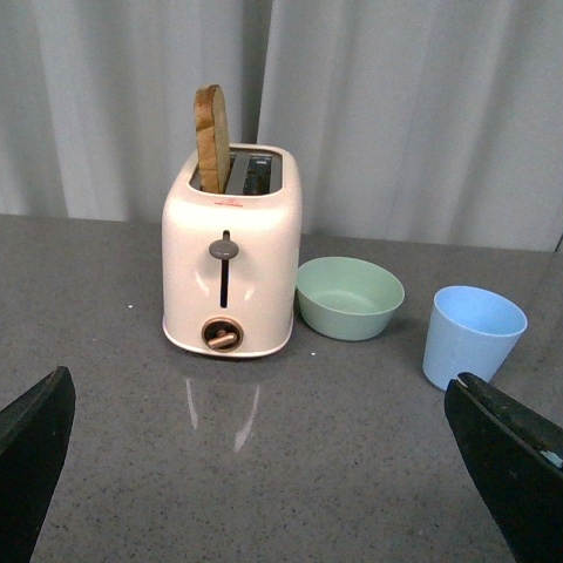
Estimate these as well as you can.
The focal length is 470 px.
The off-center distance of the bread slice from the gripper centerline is 0.9cm left.
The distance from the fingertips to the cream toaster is 27.8cm.
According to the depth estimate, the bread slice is 41.3cm from the camera.
